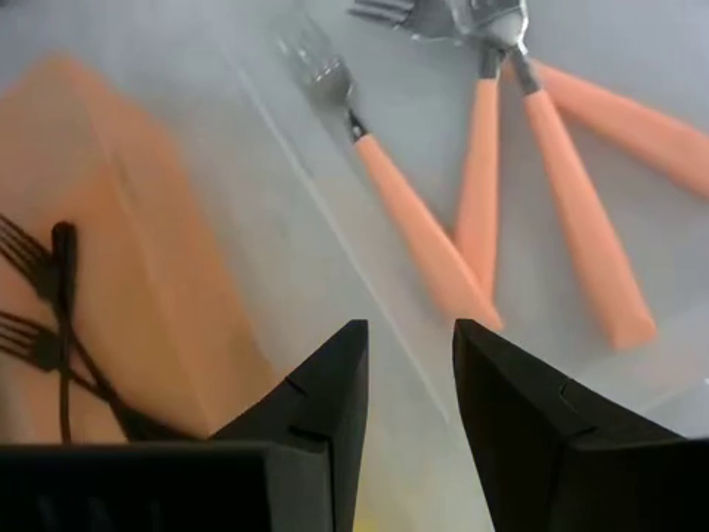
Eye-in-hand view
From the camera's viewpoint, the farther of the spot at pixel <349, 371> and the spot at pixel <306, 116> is the spot at pixel <306, 116>.
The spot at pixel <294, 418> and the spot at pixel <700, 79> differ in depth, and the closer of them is the spot at pixel <294, 418>.
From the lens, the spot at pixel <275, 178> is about 0.26 m away.
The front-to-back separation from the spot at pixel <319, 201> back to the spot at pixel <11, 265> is 0.07 m.
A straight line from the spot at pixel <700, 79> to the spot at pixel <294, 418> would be 0.22 m long.
